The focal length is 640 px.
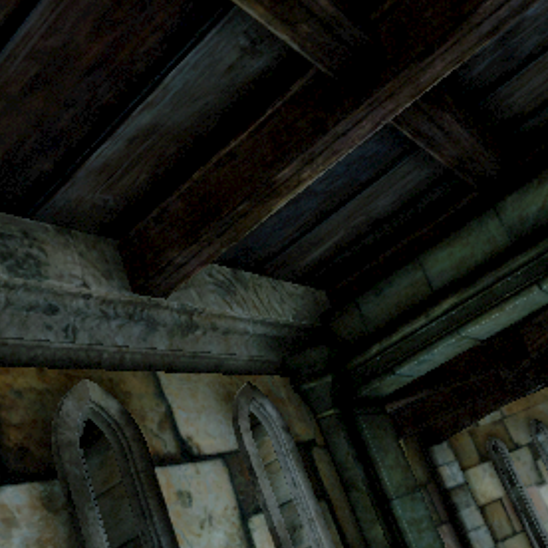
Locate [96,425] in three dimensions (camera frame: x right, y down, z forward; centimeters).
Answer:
(-69, 62, 261)

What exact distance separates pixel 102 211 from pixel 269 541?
1636 millimetres

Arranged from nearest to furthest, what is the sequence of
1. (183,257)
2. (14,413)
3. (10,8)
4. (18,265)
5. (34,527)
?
(10,8)
(34,527)
(14,413)
(18,265)
(183,257)

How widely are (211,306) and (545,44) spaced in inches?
77.7

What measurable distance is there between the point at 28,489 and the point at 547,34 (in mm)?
2746

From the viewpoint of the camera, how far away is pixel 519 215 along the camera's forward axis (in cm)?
332

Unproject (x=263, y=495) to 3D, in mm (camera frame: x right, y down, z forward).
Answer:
(-45, 1065, 2961)

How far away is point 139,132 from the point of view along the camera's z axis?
2535 mm

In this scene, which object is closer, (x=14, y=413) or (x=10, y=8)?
(x=10, y=8)

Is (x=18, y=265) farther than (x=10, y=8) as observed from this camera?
Yes

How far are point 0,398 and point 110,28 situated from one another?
1.29m

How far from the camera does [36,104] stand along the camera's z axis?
229 cm

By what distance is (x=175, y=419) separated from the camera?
2.92m

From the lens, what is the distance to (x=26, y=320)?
8.53 feet

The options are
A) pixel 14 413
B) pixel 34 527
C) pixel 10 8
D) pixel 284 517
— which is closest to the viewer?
pixel 10 8

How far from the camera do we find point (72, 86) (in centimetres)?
227

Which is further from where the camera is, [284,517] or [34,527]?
[284,517]

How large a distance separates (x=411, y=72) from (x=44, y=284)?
1.57 meters

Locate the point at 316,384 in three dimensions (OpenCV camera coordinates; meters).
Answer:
(0.27, 0.66, 3.71)

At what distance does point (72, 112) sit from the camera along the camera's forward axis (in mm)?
2361

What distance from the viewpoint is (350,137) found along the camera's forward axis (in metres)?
2.45

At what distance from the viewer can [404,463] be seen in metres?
3.92

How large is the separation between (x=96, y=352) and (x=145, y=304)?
32 centimetres
